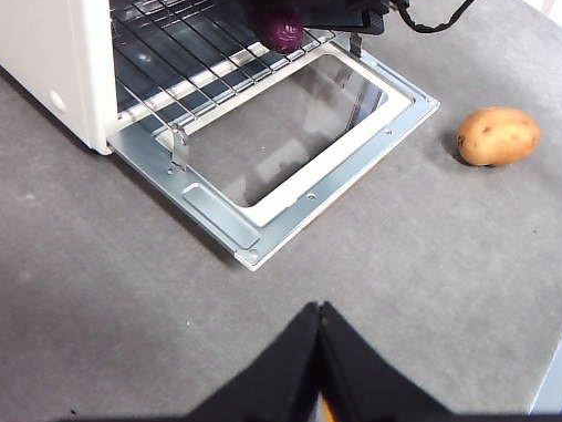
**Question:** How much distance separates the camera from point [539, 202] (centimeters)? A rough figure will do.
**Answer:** About 54 cm.

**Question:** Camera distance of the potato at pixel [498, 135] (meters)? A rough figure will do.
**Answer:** About 0.51 m.

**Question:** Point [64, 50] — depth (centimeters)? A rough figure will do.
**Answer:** About 35 cm.

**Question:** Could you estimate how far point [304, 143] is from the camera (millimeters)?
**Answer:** About 515 mm.

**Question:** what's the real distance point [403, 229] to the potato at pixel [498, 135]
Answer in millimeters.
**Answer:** About 148 mm.

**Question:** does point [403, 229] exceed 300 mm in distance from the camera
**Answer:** Yes.

